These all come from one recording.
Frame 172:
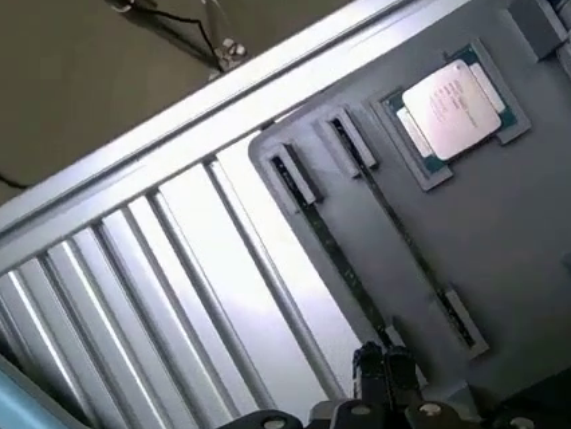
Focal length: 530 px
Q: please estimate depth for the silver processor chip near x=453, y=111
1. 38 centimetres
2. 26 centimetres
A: 2
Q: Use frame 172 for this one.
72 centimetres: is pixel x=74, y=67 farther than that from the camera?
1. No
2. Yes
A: 2
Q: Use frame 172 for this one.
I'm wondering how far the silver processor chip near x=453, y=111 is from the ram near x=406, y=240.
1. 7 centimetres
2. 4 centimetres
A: 1
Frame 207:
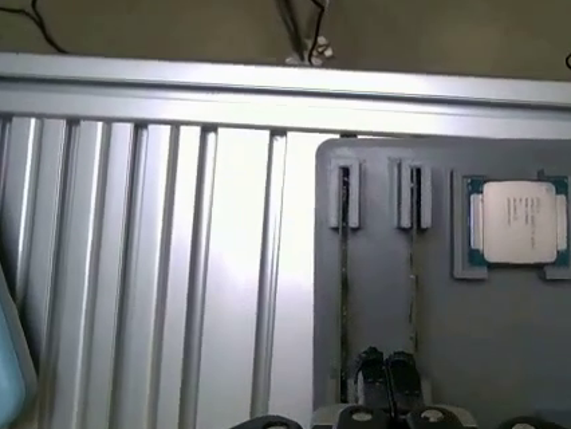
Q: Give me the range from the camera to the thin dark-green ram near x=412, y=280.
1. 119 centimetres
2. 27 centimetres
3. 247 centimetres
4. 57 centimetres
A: 2
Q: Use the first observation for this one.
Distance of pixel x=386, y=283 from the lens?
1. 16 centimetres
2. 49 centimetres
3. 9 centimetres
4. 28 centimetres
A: 4
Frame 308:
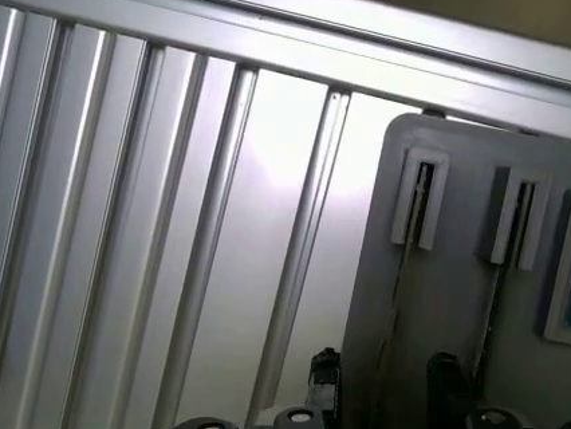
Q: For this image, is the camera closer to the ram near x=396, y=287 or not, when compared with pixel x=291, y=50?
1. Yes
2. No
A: 1
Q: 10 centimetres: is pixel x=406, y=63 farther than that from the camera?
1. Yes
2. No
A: 1
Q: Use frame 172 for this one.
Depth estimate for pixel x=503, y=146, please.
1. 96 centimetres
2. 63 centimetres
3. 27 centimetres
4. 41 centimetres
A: 3
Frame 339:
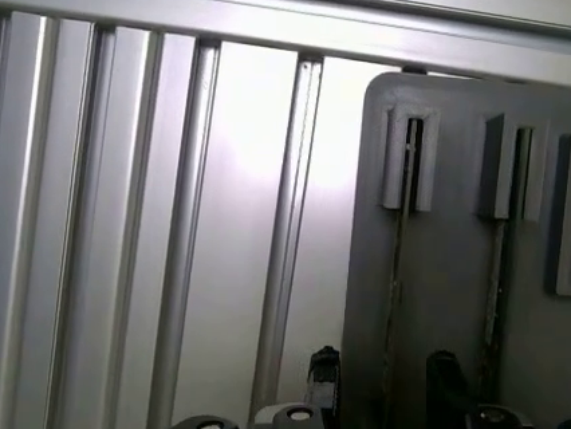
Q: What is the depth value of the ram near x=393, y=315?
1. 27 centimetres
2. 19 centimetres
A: 2
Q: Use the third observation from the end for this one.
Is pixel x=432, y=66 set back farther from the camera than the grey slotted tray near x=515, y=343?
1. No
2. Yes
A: 2
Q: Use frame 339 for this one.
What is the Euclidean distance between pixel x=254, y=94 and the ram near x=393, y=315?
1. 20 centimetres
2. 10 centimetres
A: 2
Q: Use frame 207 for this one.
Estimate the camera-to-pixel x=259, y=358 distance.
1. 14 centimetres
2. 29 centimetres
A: 2
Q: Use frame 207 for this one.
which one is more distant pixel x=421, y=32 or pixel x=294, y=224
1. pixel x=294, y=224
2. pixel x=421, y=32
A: 2
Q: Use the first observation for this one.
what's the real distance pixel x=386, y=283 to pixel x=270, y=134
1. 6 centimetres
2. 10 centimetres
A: 2
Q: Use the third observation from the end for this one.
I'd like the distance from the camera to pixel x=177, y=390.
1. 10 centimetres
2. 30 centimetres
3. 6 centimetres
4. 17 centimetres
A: 2
